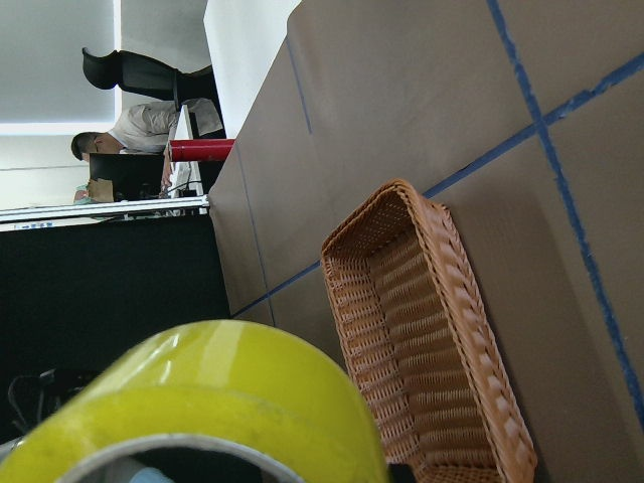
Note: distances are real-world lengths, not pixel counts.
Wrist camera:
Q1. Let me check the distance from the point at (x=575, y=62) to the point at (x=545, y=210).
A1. The distance of the point at (x=575, y=62) from the point at (x=545, y=210) is about 0.118m.

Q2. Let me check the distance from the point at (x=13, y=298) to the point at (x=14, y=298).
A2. The distance of the point at (x=13, y=298) from the point at (x=14, y=298) is about 0.002m.

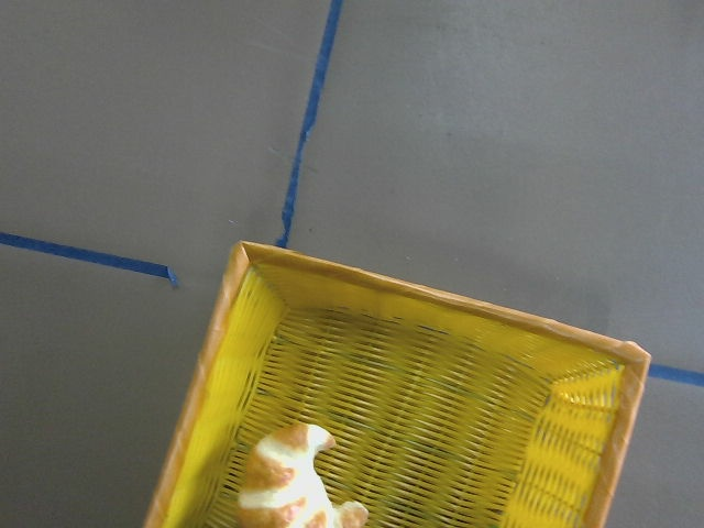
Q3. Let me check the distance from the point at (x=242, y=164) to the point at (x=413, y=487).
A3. The distance of the point at (x=242, y=164) from the point at (x=413, y=487) is about 0.292m.

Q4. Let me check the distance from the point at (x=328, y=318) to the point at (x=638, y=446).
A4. The distance of the point at (x=328, y=318) from the point at (x=638, y=446) is about 0.257m.

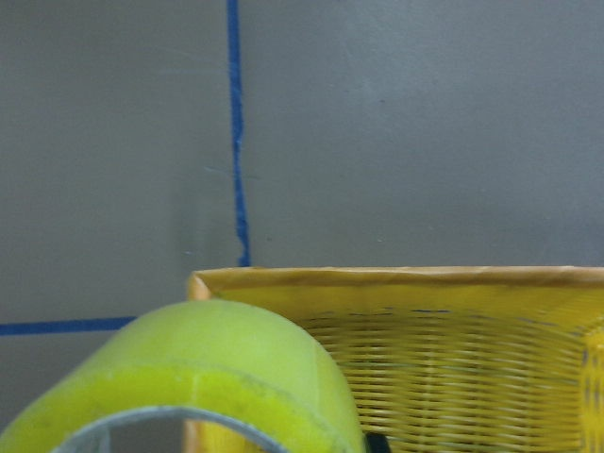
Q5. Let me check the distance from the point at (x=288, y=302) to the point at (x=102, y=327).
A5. The distance of the point at (x=288, y=302) from the point at (x=102, y=327) is about 0.203m.

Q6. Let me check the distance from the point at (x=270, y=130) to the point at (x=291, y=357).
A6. The distance of the point at (x=270, y=130) from the point at (x=291, y=357) is about 0.295m.

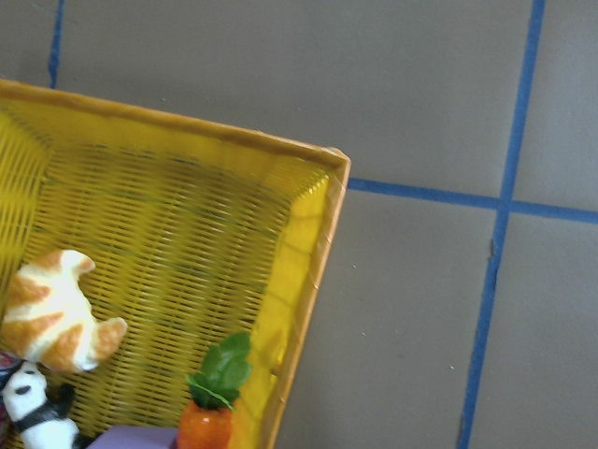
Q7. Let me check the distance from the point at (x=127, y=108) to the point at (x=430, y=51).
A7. The distance of the point at (x=127, y=108) from the point at (x=430, y=51) is about 0.246m.

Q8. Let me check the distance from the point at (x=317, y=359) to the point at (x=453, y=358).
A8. The distance of the point at (x=317, y=359) from the point at (x=453, y=358) is about 0.114m.

